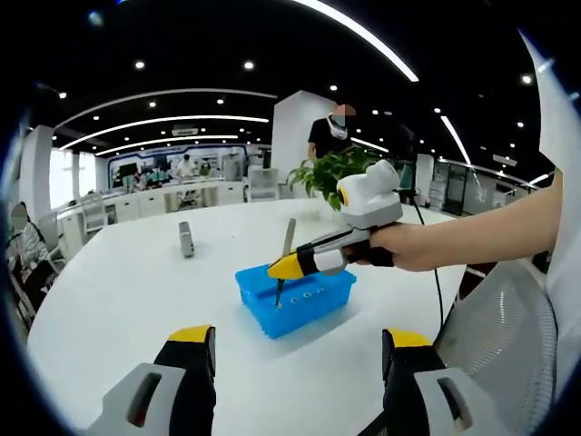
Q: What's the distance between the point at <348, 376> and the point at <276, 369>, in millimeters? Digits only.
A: 86
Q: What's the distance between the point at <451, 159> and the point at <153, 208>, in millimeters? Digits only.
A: 6559
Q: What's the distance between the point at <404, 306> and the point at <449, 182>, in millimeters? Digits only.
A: 5574
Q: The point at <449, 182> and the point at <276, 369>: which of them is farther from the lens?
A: point at <449, 182>
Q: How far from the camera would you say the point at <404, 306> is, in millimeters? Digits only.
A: 301
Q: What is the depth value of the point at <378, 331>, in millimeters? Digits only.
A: 248
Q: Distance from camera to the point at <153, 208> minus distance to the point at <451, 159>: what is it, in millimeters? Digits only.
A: -1797
